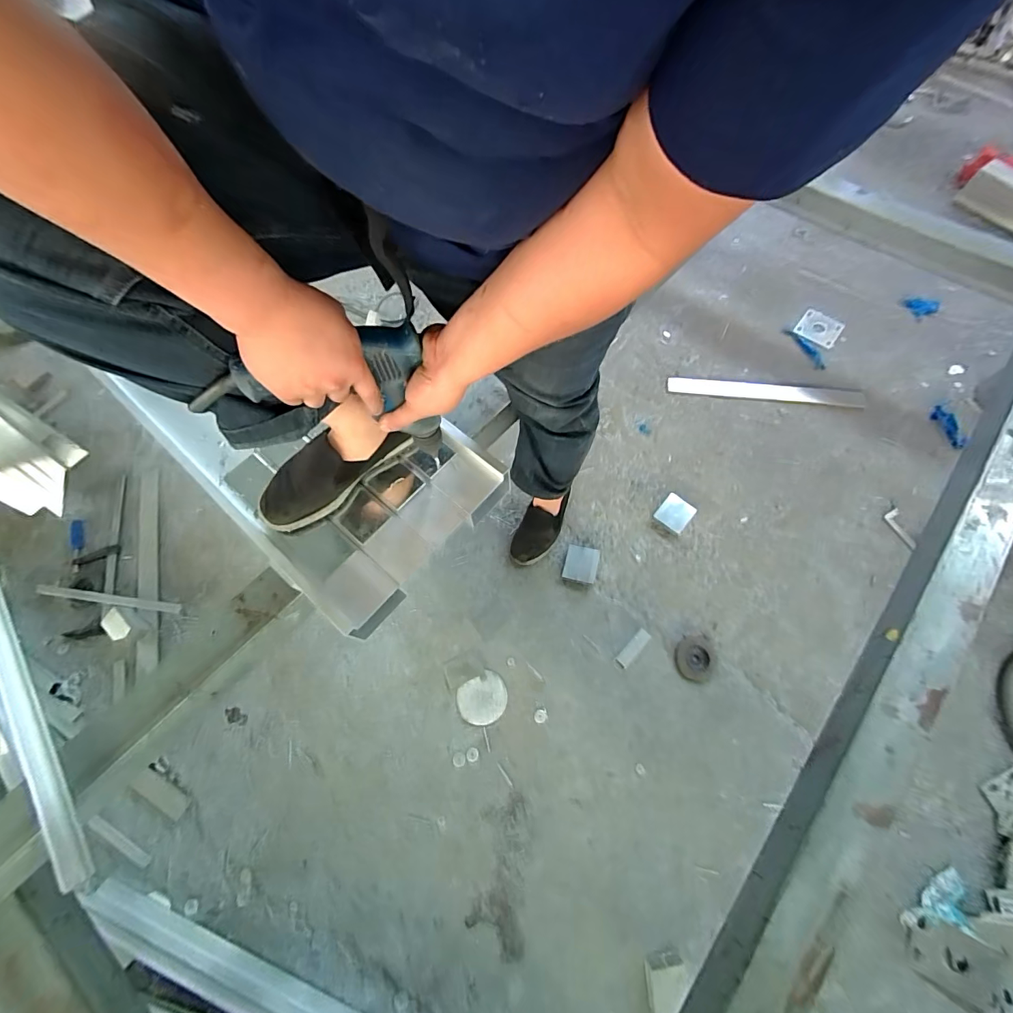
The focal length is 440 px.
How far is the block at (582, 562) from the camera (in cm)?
114.2
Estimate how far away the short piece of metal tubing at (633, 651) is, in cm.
106.4
